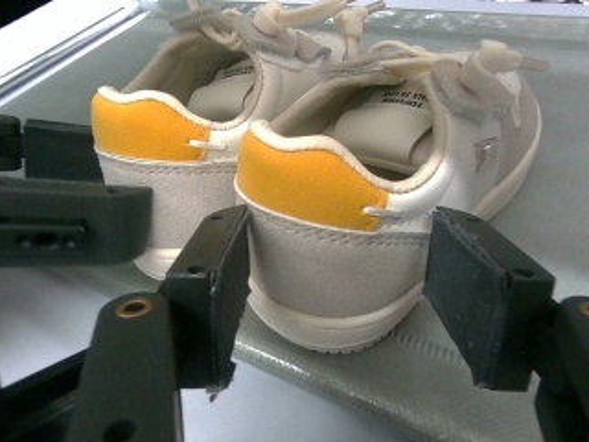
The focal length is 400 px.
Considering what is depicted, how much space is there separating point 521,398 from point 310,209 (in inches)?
3.28

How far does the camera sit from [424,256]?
0.314 feet

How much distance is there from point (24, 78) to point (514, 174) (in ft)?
1.15

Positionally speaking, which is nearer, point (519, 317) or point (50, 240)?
point (519, 317)

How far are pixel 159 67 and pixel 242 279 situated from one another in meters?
0.10

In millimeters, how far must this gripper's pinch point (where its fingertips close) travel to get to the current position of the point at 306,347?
37

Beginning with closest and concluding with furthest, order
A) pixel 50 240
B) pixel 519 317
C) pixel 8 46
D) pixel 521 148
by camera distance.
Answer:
pixel 519 317 → pixel 50 240 → pixel 521 148 → pixel 8 46

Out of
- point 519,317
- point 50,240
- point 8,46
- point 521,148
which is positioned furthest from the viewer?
point 8,46

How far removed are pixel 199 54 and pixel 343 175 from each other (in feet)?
0.32

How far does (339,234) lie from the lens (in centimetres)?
8.8

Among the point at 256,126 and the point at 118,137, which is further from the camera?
the point at 118,137

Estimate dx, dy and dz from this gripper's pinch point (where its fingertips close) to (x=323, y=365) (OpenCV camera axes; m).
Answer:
(-0.001, 0.039, 0.012)

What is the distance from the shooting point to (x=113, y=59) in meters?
0.31

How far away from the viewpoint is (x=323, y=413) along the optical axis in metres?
0.12

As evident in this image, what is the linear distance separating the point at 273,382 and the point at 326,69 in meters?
0.10

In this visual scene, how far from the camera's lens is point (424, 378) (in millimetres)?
118

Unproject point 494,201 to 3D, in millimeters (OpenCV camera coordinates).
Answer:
(73, -7, 145)

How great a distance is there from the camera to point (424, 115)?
9.9 cm

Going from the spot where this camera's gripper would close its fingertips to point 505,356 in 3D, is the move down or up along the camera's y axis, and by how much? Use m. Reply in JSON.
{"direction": "down", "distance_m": 0.017}

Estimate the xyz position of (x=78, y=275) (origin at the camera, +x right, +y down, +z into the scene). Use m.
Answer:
(-0.090, 0.023, 0.167)

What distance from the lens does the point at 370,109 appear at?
0.357 feet

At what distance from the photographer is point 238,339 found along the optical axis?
0.13m

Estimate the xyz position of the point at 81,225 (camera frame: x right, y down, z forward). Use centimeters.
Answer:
(-5.9, 0.1, 11.1)

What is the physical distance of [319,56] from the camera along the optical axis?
12.5cm

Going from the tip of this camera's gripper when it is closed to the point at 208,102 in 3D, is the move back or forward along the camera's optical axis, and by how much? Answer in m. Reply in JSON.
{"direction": "forward", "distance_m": 0.035}

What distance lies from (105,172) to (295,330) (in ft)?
0.24

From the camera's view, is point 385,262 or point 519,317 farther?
point 385,262
